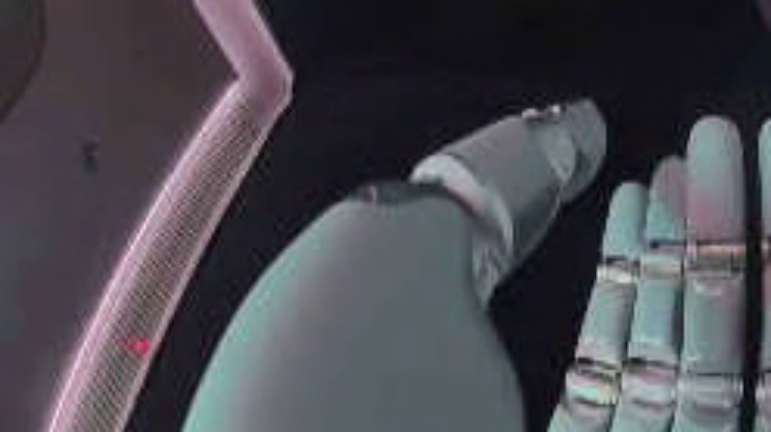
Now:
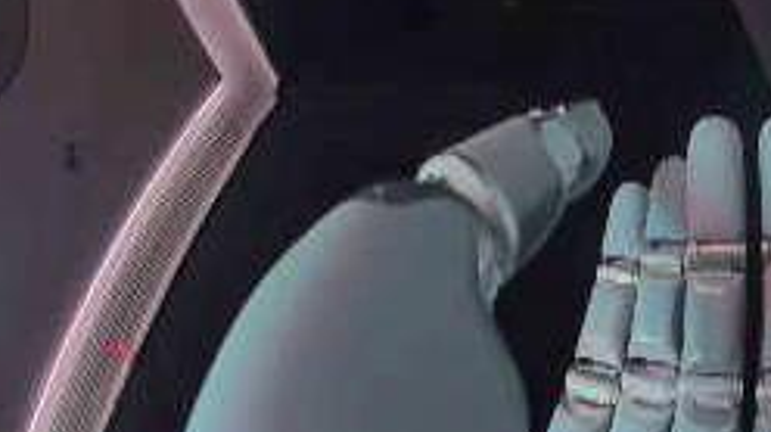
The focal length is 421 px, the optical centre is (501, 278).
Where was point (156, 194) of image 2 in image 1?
[174, 192]
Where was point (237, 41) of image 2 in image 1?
[252, 39]
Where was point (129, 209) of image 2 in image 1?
[146, 208]
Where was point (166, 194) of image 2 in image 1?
[183, 192]
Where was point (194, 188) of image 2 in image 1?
[211, 185]
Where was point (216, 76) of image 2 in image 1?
[231, 74]
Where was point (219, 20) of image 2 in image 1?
[233, 19]
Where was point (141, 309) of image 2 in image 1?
[160, 306]
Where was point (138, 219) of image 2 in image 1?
[155, 217]
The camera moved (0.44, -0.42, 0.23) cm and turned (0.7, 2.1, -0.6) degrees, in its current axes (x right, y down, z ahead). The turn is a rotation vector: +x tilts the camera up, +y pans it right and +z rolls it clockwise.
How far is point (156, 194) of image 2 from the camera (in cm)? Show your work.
Same point in image 1: (174, 192)
Lens distortion: too large to triangulate
Depth ≈ 115.6 cm
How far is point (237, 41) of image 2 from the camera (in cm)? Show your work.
Same point in image 1: (252, 39)
Lens distortion: too large to triangulate
Depth ≈ 152.9 cm
